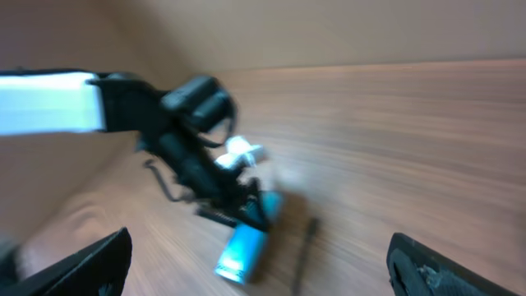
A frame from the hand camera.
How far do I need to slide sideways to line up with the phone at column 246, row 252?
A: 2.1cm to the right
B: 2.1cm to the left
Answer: B
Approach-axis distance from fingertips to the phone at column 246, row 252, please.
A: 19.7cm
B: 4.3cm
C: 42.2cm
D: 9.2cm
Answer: A
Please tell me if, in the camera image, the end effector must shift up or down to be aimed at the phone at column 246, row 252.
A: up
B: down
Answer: B
